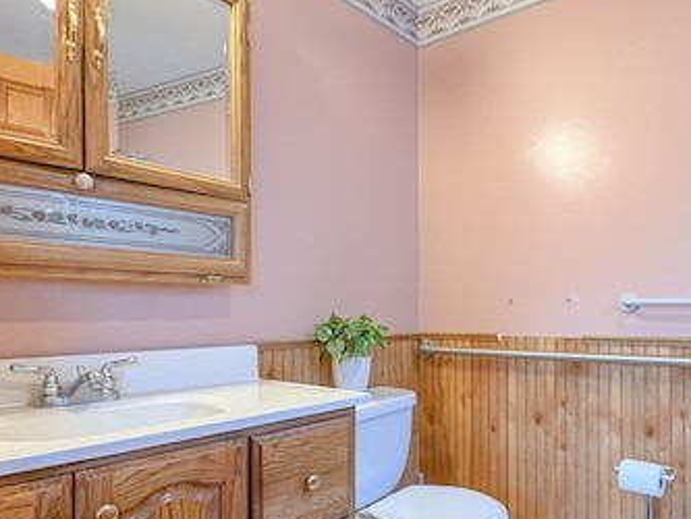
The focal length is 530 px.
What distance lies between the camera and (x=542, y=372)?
5.94 ft

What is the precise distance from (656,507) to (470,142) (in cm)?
149

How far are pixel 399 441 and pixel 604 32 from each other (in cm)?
155

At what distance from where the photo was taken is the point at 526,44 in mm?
1975

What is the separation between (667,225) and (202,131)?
1426mm

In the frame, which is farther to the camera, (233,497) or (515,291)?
(515,291)

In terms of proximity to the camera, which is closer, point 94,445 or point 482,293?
point 94,445

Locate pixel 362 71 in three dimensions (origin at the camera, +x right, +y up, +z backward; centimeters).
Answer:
(9, 70, -211)

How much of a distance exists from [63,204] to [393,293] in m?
1.14

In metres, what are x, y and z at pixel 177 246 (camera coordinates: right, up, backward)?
(-0.43, 0.02, -1.56)

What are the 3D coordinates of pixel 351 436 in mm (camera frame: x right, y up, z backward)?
(25, -444, -1295)

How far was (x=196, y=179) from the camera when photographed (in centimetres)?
159

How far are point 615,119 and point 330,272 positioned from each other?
3.64 ft

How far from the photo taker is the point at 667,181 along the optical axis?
1.56 meters

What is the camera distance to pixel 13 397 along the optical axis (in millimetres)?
1314

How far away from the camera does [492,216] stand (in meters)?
2.01

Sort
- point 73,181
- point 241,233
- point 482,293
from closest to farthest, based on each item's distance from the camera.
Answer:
point 73,181 < point 241,233 < point 482,293

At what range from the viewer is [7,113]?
135 centimetres

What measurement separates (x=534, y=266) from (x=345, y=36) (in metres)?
1.09

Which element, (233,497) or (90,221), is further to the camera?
(90,221)

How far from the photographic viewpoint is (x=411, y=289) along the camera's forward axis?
221cm

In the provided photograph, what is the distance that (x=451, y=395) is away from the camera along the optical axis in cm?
207

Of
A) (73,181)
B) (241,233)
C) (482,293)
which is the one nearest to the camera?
(73,181)
